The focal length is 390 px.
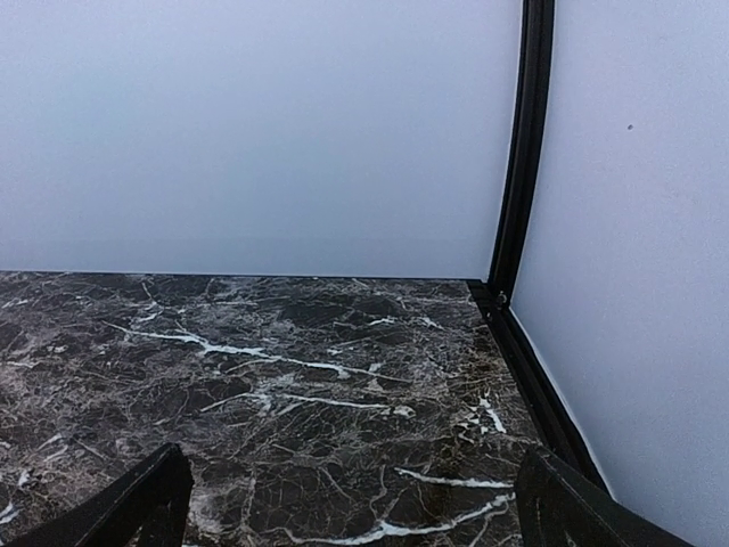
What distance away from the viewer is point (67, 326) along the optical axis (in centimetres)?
35.9

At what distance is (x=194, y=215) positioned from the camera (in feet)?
1.566

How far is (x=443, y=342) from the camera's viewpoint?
1.223 ft

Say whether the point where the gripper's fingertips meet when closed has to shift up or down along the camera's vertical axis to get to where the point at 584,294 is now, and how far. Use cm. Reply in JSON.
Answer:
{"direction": "up", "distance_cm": 3.3}

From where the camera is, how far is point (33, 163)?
0.424 m

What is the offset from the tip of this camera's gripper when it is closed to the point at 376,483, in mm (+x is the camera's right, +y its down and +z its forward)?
(14, 85, 138)

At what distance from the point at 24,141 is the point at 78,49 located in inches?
6.50

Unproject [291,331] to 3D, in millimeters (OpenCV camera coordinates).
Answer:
(-62, 56, 382)

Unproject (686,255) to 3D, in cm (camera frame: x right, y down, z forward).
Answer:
(22.9, -1.3, 20.1)

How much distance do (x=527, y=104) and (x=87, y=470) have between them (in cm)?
55.8

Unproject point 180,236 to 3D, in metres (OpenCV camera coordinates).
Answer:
(-0.234, -0.052, 0.490)

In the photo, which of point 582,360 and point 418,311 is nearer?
point 582,360

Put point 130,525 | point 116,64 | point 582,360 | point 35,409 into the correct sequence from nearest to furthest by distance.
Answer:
1. point 130,525
2. point 35,409
3. point 582,360
4. point 116,64

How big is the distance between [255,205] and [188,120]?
0.454 ft

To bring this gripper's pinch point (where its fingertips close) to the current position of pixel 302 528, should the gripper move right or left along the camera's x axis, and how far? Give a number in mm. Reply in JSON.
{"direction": "left", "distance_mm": 31}

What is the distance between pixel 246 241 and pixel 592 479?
47.0 cm

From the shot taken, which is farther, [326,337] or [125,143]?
[125,143]

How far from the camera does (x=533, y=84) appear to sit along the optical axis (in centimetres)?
38.8

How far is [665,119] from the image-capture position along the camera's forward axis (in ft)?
0.690

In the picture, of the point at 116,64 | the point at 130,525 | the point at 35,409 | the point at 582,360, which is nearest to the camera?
the point at 130,525

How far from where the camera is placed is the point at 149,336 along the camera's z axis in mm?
358

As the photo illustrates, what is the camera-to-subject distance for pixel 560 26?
1.101ft

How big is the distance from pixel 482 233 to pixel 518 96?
0.610 feet

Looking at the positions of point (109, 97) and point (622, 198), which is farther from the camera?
point (109, 97)

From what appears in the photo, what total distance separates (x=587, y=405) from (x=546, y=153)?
0.286 meters

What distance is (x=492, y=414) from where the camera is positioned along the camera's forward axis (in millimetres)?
287

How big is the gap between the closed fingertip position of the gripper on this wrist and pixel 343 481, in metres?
0.162
